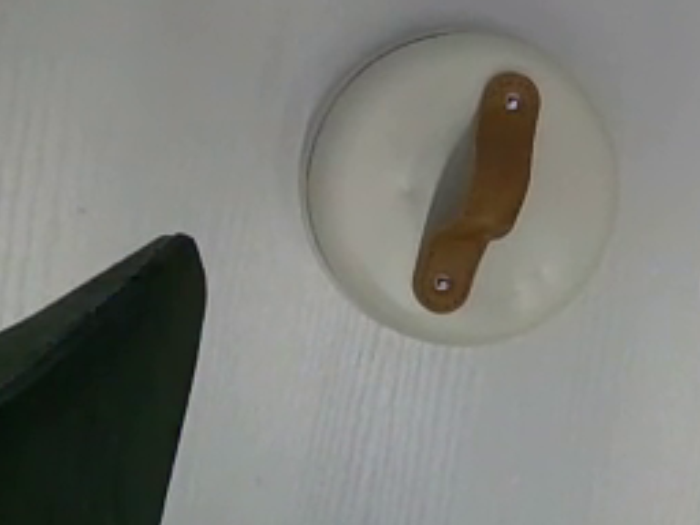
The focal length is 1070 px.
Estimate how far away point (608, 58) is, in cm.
38.6
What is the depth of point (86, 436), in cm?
10.4
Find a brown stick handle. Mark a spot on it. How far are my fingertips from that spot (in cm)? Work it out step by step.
Where the fingertips would meet: pixel (463, 268), depth ≈ 14.9 cm
Brown stick handle: pixel (452, 255), depth ≈ 34.5 cm
Forward = object depth - fingertip depth = 34.5 - 14.9 = 19.6 cm
Right of the fingertips ≈ -0.6 cm
Down from the fingertips ≈ 2.1 cm
Distance = √(forward² + right² + down²) = √(19.6² + (-0.6)² + 2.1²) = 19.7 cm
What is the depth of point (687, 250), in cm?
39.8
